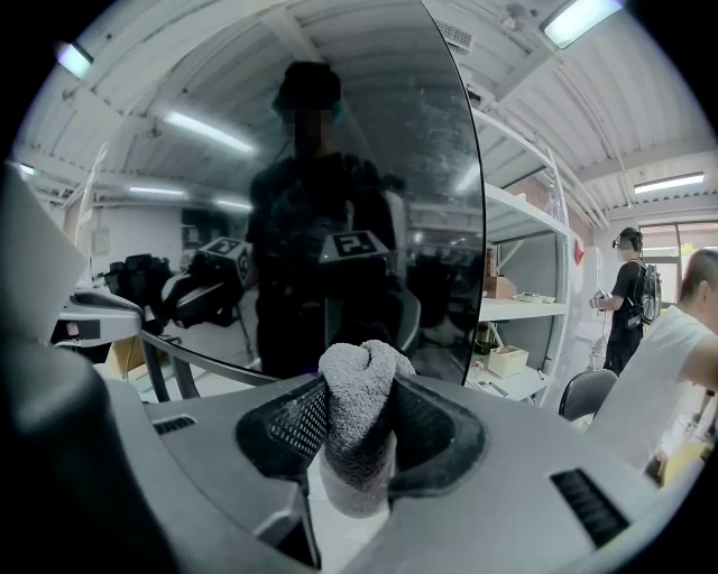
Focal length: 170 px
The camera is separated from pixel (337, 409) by 88 millimeters.
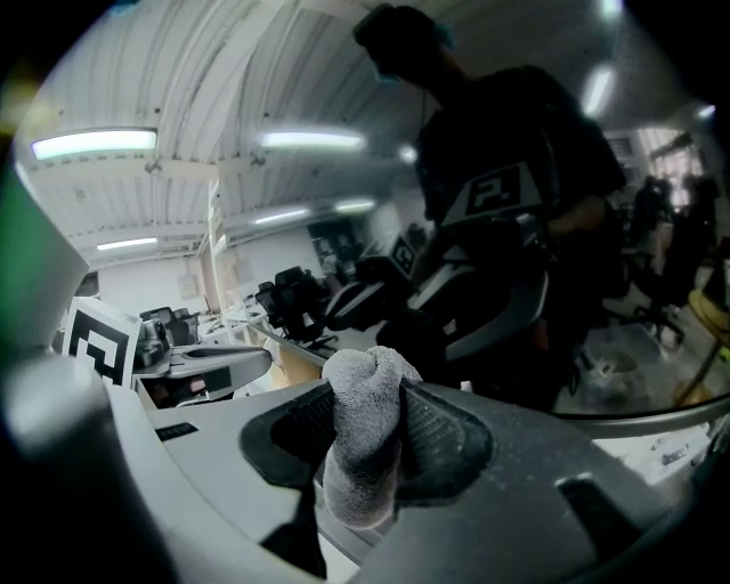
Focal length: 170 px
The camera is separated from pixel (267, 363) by 169 millimeters.
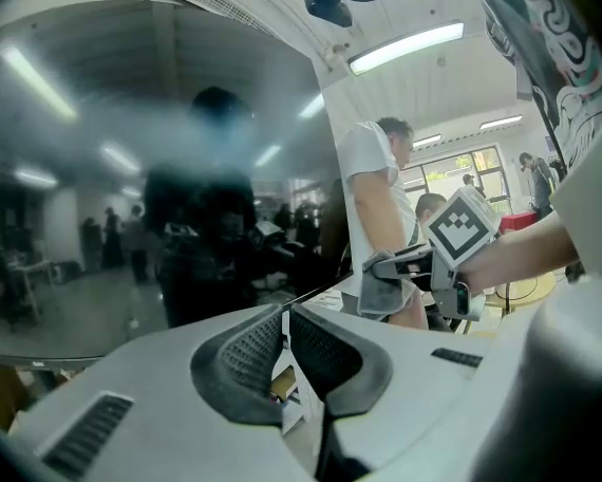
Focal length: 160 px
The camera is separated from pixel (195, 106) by 146 millimeters.
